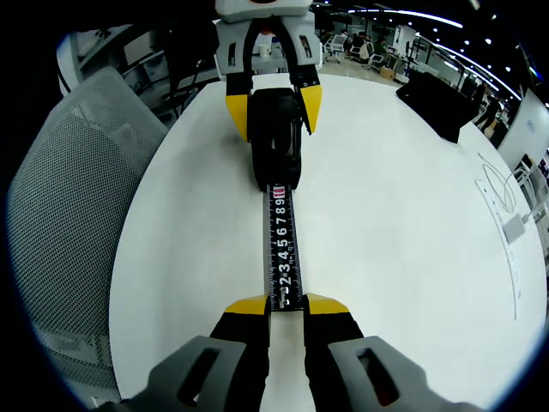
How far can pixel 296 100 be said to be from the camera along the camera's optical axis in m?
0.146

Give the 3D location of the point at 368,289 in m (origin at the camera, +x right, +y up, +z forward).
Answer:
(0.070, -0.064, 0.126)

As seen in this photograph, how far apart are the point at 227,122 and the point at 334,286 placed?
0.272m

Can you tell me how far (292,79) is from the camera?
0.131m

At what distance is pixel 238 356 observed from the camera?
4.7cm

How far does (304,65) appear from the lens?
124 millimetres

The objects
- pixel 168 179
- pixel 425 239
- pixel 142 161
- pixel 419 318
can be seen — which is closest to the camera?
pixel 419 318

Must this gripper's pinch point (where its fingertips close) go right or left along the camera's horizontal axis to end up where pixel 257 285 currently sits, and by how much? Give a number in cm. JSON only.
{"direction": "left", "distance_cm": 2.3}

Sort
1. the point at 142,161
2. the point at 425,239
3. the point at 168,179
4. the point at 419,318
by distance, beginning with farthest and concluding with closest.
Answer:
the point at 142,161
the point at 168,179
the point at 425,239
the point at 419,318

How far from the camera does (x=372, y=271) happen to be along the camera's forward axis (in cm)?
13.4

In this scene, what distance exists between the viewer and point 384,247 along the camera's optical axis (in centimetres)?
14.5

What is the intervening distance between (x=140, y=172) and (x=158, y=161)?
1.99 inches

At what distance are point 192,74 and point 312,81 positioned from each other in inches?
42.40

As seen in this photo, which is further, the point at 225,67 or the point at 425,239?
the point at 425,239

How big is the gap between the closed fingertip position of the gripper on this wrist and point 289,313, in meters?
0.015

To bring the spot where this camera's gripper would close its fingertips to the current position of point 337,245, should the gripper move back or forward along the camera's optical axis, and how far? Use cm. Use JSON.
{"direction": "forward", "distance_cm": 2.2}

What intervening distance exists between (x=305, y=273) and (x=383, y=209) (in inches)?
4.12

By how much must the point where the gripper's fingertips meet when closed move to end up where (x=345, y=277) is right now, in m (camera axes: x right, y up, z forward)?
(0.046, 0.009, 0.007)

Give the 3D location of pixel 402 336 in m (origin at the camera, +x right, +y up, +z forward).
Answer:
(0.101, -0.104, 0.100)

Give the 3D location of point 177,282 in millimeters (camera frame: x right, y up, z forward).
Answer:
(-90, -62, 129)

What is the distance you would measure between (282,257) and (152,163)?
238mm

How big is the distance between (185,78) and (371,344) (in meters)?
1.241

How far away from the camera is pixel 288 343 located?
10.6cm

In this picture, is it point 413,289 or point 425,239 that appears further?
point 425,239

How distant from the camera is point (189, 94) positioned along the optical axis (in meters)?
1.151

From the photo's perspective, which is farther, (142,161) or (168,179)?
(142,161)

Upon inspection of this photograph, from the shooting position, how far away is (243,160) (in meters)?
0.207
